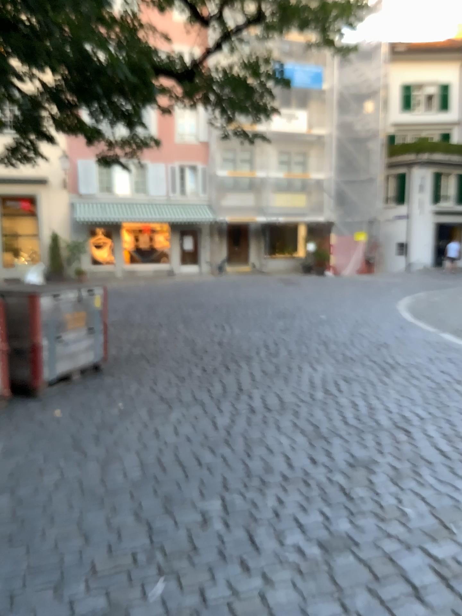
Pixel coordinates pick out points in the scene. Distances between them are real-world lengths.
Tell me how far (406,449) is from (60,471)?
2.31 meters

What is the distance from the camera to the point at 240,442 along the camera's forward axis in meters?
3.75

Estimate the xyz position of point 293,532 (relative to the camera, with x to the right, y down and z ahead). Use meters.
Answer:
(0.31, 1.13, 2.53)

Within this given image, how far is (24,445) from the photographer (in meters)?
3.68

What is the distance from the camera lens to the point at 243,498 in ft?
9.50

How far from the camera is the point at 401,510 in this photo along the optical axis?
273cm

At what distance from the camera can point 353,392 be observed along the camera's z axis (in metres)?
4.98

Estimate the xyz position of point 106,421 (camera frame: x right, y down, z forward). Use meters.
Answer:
(-1.01, 0.98, 4.20)

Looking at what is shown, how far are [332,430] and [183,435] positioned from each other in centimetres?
114

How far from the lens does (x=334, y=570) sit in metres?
2.22

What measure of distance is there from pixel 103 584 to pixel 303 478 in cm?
139

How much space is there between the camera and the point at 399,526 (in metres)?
2.57

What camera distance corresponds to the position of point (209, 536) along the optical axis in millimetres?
2502

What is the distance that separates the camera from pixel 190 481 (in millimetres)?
3121

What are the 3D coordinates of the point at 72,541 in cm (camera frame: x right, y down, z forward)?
(-76, 115, 247)
